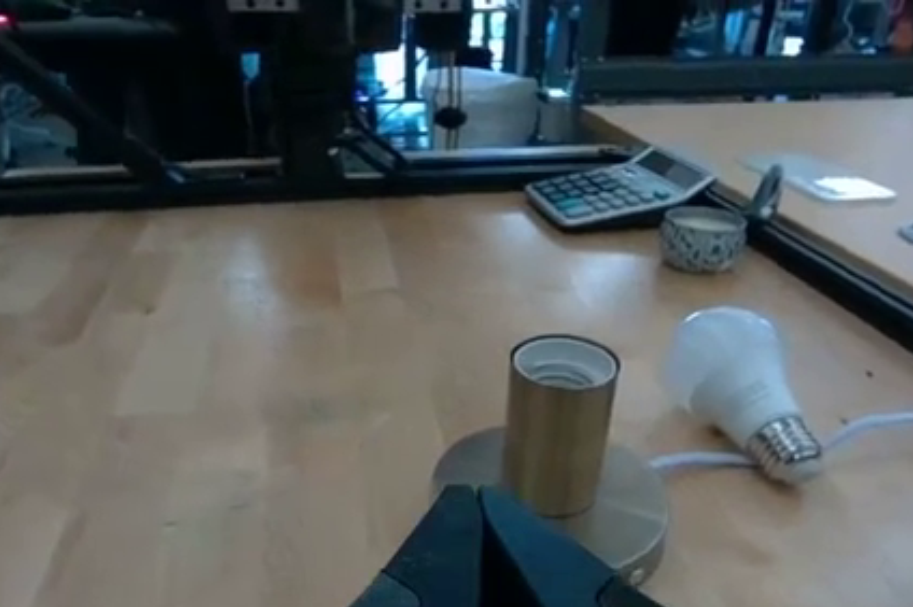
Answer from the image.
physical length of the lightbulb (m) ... 0.085
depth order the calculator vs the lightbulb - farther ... calculator
